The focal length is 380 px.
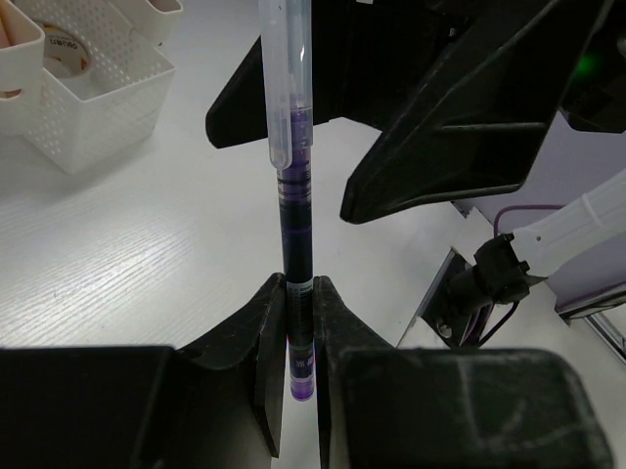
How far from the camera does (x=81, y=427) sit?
0.100 ft

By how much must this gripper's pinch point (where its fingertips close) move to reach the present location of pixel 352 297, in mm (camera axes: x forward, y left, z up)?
(358, -55, -60)

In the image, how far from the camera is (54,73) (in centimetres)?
40.9

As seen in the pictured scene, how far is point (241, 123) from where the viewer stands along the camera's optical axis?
13.8 cm

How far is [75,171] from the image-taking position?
0.378 metres

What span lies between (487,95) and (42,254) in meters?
0.362

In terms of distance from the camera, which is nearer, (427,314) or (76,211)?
(76,211)

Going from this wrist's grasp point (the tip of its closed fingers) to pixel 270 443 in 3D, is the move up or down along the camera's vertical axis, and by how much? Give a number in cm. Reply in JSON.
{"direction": "down", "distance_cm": 3.5}

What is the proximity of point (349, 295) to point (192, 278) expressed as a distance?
20.8 centimetres

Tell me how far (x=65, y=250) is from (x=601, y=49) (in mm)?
411

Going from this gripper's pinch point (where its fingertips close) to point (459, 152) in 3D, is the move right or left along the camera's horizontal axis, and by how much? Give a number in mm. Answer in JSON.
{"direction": "right", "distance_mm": 52}

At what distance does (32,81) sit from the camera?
0.978ft

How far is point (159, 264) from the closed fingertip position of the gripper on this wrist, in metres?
0.277

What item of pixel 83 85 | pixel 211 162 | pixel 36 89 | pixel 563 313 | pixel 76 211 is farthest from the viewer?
pixel 563 313

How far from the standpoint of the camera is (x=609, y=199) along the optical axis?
0.428m

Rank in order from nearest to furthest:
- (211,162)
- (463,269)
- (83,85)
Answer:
(83,85), (211,162), (463,269)

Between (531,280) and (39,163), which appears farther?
(531,280)

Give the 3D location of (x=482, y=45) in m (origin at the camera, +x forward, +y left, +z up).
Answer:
(0.103, -0.046, 0.053)

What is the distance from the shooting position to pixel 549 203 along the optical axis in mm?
758

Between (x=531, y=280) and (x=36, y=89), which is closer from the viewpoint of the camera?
(x=36, y=89)

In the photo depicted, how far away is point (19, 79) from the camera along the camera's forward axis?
286 millimetres

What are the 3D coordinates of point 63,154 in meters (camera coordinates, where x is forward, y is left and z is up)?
(0.358, 0.239, 0.080)

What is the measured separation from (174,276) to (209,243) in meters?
0.058

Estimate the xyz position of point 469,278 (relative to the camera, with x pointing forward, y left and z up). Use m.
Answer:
(0.584, -0.236, -0.060)

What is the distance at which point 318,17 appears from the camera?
142 millimetres

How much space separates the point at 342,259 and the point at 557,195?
498mm

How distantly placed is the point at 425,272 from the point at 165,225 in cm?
41.0
